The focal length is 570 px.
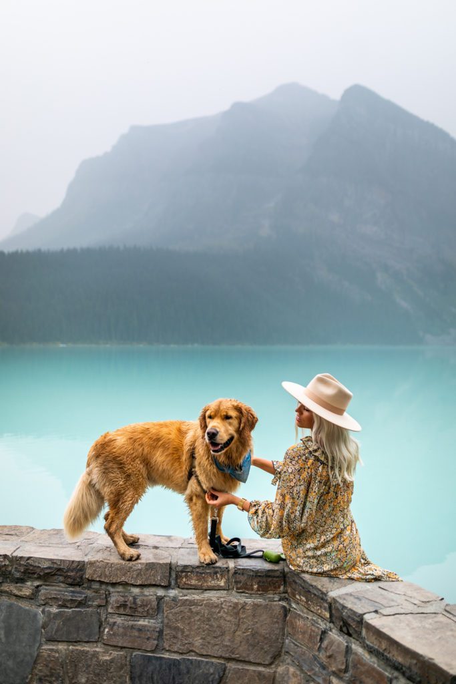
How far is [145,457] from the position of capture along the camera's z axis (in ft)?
9.68

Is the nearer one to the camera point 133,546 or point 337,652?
point 337,652

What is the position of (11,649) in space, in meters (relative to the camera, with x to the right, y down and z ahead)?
(-1.11, 1.57, 2.93)

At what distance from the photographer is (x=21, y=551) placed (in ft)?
9.57

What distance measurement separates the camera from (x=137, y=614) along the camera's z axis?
2.82m

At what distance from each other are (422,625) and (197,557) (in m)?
1.16

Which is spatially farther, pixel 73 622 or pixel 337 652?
pixel 73 622

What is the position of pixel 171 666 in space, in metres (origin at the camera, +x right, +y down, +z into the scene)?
(-0.28, 1.61, 2.84)

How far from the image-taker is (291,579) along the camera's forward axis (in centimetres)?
273

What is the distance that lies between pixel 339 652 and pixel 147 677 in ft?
3.52

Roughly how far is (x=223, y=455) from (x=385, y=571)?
3.03 ft

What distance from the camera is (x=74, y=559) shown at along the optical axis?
2838 millimetres

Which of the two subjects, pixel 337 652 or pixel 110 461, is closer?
pixel 337 652

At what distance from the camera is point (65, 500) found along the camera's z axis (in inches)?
410

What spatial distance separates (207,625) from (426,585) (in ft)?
20.2

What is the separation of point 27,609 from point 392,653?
182 centimetres

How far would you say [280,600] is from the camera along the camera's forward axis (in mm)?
2791

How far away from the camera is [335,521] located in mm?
2637

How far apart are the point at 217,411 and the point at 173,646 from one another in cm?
120

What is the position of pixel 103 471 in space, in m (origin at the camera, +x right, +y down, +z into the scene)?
(-0.63, 0.65, 2.90)

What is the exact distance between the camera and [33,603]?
290 centimetres
